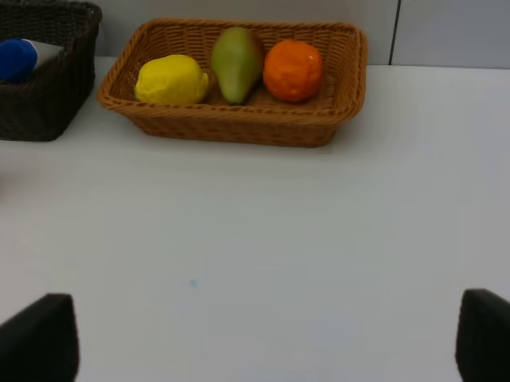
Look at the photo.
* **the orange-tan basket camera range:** 21 in
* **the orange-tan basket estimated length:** 12 in
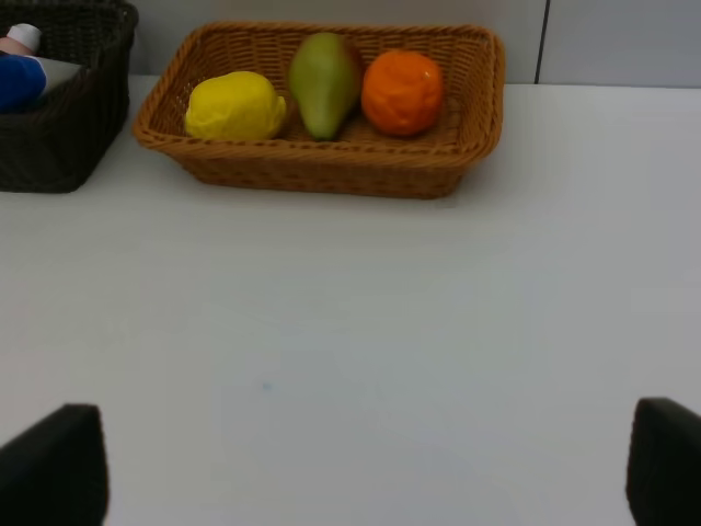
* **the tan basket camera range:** 21 in
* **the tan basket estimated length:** 12 in
